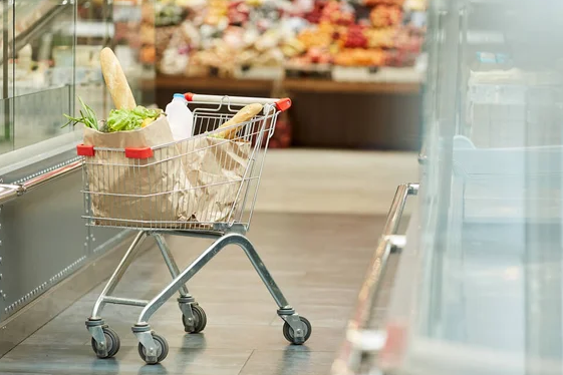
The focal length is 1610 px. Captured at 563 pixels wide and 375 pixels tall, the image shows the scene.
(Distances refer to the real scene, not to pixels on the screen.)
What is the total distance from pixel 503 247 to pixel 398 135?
43.3 feet

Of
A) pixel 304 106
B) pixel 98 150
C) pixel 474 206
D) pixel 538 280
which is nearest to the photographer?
pixel 538 280

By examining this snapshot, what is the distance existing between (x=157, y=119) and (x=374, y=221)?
17.2 feet

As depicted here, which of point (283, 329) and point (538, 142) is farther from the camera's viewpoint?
point (283, 329)

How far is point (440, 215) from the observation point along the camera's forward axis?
10.7 feet

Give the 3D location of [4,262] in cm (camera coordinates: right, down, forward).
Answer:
(-100, 27, 582)

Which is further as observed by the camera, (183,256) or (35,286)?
(183,256)

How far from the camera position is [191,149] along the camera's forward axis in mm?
5433

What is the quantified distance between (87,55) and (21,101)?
4.52 feet

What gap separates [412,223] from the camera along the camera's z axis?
380cm

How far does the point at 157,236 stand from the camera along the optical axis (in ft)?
19.1

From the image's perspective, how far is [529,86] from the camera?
242 centimetres

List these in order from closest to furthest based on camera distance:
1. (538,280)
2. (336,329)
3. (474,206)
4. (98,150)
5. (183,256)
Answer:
(538,280) → (474,206) → (98,150) → (336,329) → (183,256)

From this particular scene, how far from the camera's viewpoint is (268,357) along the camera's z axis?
5782 millimetres

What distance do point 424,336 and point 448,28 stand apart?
6.17 ft

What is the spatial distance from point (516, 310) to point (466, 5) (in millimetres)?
1329

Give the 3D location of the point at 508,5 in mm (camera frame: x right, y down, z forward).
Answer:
(374, -300, 2643)

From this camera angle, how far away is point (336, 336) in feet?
20.5

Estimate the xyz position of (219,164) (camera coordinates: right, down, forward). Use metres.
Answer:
(-0.22, -0.08, 5.56)

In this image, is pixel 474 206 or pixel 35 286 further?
pixel 35 286

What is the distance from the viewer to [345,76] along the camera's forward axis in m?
16.0

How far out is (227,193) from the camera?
5.58 m

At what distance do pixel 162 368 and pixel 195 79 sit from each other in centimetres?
1111
